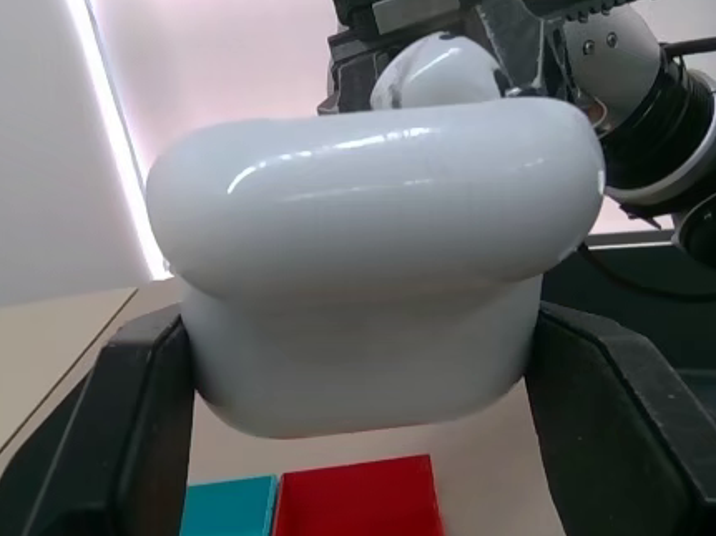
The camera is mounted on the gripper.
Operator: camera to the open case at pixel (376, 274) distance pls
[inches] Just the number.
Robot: 2.9
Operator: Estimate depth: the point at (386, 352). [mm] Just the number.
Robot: 90
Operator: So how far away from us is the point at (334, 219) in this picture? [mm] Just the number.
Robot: 71
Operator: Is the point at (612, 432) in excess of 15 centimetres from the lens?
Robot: No.
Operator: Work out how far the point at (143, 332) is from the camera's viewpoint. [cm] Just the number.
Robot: 8.4
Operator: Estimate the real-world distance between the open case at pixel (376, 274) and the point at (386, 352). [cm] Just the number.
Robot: 1.9
